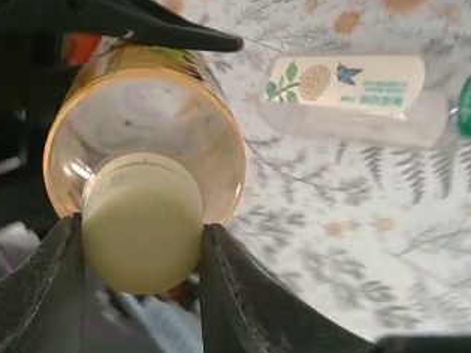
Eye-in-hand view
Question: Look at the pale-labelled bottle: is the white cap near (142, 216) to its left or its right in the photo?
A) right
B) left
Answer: B

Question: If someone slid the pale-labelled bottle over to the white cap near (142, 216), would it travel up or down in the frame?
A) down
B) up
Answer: A

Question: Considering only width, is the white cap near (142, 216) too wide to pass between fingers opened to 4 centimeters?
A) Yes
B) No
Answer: B

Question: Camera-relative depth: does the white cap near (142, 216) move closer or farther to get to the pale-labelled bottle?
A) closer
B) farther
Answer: B

